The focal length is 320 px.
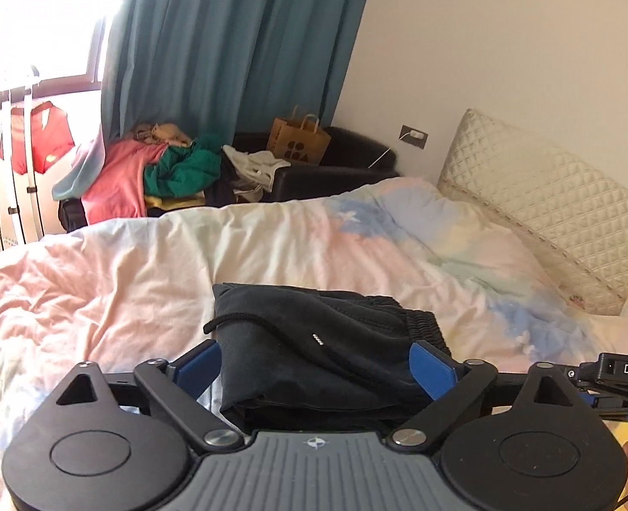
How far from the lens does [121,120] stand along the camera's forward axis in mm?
1139

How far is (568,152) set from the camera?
0.860 metres

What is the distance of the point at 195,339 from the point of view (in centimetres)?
45.3

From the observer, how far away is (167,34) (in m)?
1.167

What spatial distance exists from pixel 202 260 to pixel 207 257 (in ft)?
0.055

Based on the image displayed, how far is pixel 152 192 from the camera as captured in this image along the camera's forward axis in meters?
1.124

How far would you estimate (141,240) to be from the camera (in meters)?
0.583

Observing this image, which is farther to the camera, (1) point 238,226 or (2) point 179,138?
(2) point 179,138

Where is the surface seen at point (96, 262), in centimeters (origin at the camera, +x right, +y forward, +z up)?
(-40.6, 50.0, -0.9)

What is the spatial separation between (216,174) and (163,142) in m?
0.366

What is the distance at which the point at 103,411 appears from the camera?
0.060m

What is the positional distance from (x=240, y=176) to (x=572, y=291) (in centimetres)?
141.3

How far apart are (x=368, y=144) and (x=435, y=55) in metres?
0.634

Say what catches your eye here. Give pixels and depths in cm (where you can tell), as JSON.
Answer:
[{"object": "folded black garment", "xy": [313, 355], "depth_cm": 38.6}, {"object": "black sofa", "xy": [335, 161]}, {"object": "pastel bedsheet", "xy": [141, 269], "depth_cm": 53.3}, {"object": "quilted cream headboard cushion", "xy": [550, 208], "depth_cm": 94.9}, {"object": "brown paper bag", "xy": [298, 139], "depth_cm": 164.6}]

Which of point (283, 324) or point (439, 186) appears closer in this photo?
point (283, 324)

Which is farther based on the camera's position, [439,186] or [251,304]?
[439,186]

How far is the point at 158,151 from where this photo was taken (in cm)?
123.4

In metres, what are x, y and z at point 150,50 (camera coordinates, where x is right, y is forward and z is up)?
(-0.767, 1.138, 0.968)
